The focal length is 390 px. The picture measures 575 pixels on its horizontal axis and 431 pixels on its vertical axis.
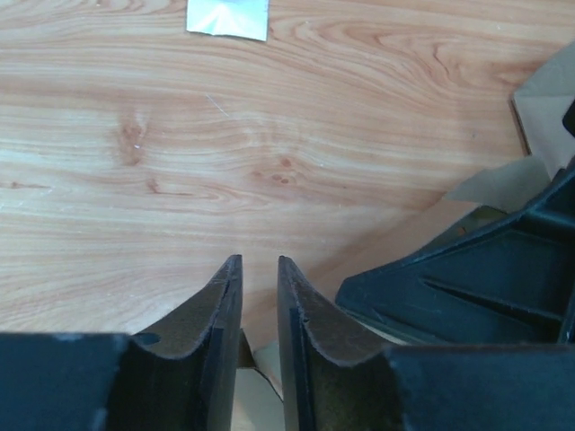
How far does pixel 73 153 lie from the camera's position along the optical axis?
215 mm

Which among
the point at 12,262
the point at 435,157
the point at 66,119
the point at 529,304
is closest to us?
the point at 529,304

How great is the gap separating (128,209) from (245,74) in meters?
0.110

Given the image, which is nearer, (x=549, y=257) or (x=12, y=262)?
(x=549, y=257)

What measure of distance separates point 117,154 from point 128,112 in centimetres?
2.7

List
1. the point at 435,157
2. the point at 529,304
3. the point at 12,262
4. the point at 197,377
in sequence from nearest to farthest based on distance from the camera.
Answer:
the point at 197,377 < the point at 529,304 < the point at 12,262 < the point at 435,157

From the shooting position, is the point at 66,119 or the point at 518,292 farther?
the point at 66,119

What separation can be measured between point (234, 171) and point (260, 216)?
3.2cm

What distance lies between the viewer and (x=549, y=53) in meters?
0.278

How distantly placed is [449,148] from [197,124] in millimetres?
157

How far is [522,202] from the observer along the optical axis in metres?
0.238

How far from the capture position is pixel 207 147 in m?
0.227

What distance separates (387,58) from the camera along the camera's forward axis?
0.260m

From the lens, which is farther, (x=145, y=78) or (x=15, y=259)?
(x=145, y=78)

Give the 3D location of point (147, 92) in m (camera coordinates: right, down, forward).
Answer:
(-0.085, -0.075, 0.230)

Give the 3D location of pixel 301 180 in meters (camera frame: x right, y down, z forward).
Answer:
(0.008, -0.020, 0.231)

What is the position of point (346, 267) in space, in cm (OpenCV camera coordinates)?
(3.2, 2.9, 21.8)

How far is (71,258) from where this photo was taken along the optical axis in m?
0.202

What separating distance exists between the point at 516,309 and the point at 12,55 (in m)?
0.292

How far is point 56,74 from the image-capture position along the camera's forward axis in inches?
8.84

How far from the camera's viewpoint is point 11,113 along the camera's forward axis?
21.5cm

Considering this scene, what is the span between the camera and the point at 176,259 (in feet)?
0.688

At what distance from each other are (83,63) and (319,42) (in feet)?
0.489
